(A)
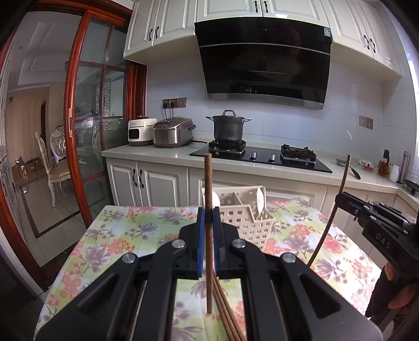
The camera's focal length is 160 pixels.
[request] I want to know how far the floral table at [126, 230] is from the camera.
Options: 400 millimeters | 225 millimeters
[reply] 400 millimeters
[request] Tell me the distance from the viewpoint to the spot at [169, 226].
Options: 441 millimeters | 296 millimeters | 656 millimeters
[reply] 441 millimeters
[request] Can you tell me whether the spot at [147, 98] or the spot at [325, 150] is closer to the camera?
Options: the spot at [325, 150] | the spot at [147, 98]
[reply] the spot at [325, 150]
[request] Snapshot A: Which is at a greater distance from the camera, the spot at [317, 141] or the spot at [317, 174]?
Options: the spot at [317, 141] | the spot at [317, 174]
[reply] the spot at [317, 141]
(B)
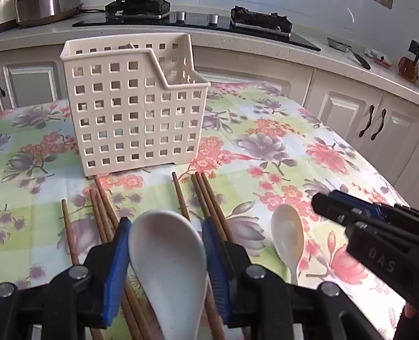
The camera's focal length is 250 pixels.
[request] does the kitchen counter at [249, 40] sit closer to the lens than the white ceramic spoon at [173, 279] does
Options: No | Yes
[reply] No
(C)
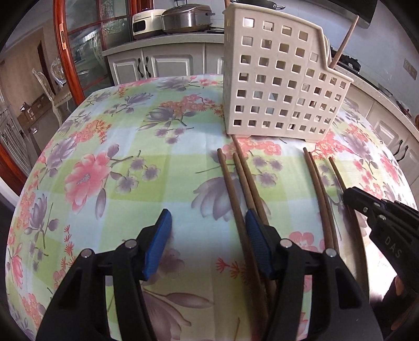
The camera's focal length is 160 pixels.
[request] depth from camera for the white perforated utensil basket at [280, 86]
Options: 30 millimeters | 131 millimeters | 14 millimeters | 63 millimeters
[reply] 131 millimeters
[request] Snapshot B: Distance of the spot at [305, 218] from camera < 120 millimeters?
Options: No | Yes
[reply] No
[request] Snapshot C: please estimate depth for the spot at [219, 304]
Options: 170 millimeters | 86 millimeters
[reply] 86 millimeters
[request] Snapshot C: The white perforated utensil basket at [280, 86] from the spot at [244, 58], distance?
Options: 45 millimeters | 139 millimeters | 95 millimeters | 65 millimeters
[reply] 45 millimeters
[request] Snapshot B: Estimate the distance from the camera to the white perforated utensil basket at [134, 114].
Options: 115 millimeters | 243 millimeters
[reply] 243 millimeters
